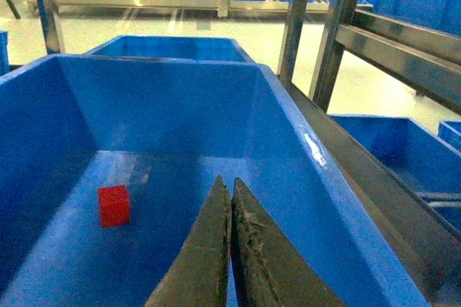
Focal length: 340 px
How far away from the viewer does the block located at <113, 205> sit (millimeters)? Approx. 411 mm.
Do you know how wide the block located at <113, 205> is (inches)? Approx. 1.4 in.
